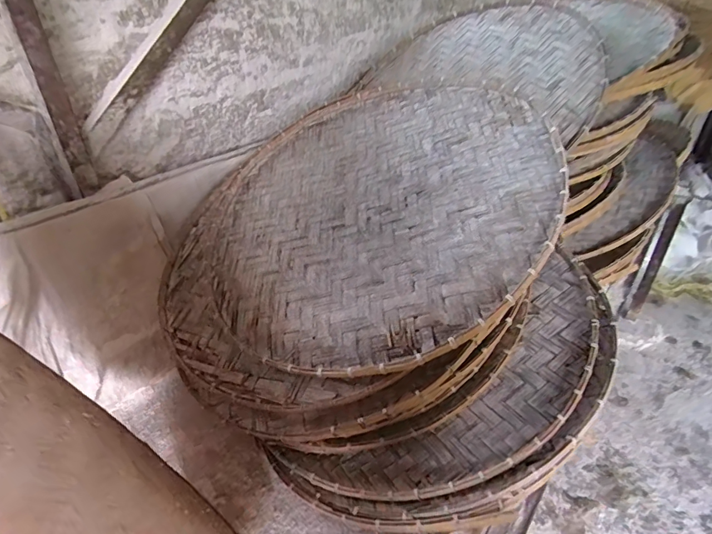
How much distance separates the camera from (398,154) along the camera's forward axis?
933 mm

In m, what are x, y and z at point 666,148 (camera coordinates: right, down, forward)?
(0.925, -0.354, 1.288)

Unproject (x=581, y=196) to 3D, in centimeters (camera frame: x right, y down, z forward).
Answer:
(56.5, -17.7, 108.4)

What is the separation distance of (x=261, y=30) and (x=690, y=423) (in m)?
2.00

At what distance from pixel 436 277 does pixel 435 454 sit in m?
0.30

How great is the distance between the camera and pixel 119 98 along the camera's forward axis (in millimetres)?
1000

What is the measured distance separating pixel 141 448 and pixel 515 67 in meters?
1.16

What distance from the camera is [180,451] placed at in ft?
2.81

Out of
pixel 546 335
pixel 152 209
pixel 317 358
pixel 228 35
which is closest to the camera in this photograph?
pixel 317 358

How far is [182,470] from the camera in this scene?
81.9cm

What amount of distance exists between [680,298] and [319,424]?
209.0 centimetres

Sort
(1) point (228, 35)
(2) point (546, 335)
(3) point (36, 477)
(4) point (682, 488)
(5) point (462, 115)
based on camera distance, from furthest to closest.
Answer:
1. (4) point (682, 488)
2. (1) point (228, 35)
3. (5) point (462, 115)
4. (2) point (546, 335)
5. (3) point (36, 477)

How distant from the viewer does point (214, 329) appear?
86.0 centimetres

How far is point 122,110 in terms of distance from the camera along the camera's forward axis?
1015 mm

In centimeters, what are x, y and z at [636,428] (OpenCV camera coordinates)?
(102.4, 59.1, 157.9)

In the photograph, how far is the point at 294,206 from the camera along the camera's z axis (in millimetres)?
956

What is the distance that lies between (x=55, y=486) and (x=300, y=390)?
0.38 metres

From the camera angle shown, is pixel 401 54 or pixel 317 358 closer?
pixel 317 358

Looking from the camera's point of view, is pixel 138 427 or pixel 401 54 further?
pixel 401 54

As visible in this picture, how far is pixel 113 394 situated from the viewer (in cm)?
94.4

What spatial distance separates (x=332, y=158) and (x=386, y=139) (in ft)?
0.44

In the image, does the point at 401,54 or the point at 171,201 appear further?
the point at 401,54

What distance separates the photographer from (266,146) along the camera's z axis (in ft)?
3.52
